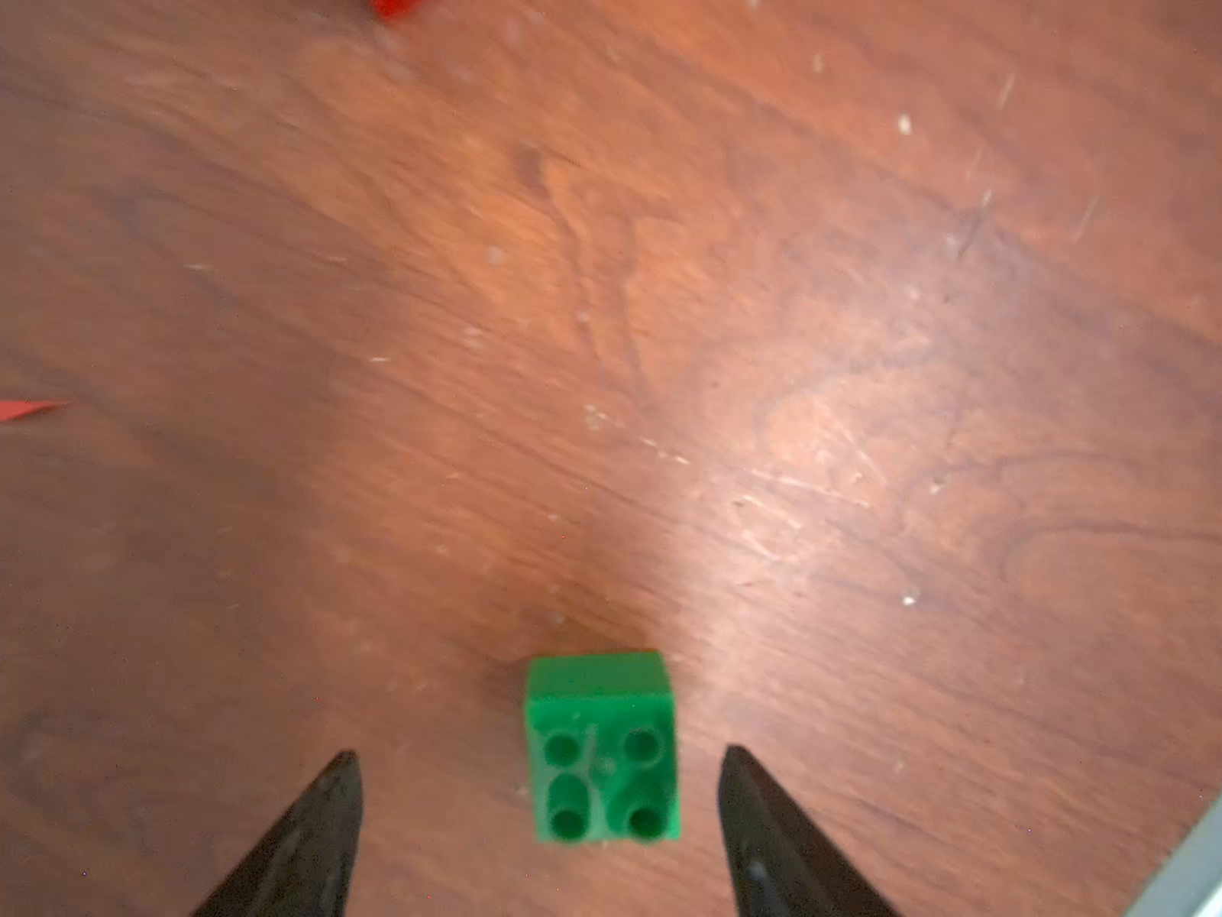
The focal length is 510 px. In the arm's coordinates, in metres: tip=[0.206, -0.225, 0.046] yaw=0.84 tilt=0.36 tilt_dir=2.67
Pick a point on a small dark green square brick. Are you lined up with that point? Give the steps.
Small dark green square brick: pixel (603, 750)
Spot straight below the gripper: (551, 723)
Gap right in the image ≈ 0.011 m
Gap up in the image ≈ -0.005 m
Image right, in the arm's axes = (cos(yaw), sin(yaw)) = (cos(0.84), sin(0.84)) = (0.667, 0.745)
Image up, in the arm's axes = (-sin(yaw), cos(yaw)) = (-0.745, 0.667)
Move = gap right × image right + gap up × image up = 0.011 × (0.667, 0.745) + (-0.005) × (-0.745, 0.667) = (0.011, 0.005) m
New position = tip + move = (0.206, -0.225) + (0.011, 0.005) = (0.217, -0.220) m
Distance to move = √(0.011² + 0.005²) = 0.012 m
Lined up (within 0.02 m)? 0.012 < 0.02, so yes
